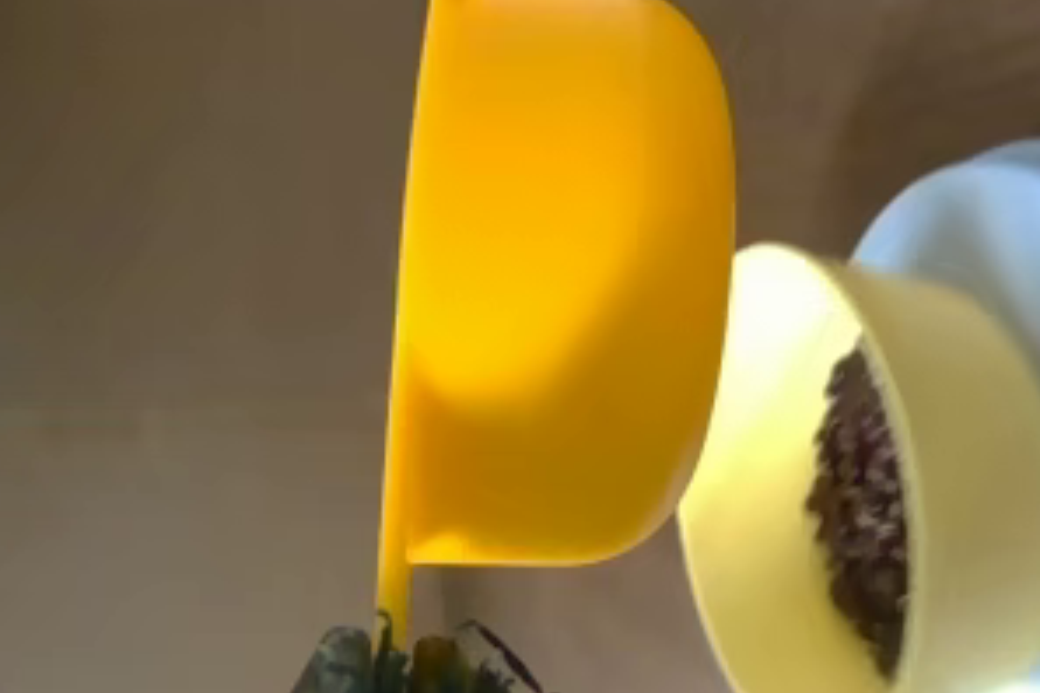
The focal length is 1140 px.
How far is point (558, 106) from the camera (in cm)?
9.7
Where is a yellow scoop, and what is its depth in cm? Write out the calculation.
Pixel: (565, 253)
Edge pixels: (401, 289), (722, 318)
Apparent size = √((722 - 401)² + (318 - 289)²) = 322 px
Physical size ≈ 2.8 cm
Distance = focal length × physical size / apparent size = 1140 × 2.8 / 322 = 9.9 cm
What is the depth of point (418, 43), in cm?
105.3
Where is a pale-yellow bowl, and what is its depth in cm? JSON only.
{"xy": [992, 498], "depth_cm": 21.9}
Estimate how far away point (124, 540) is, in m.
1.01
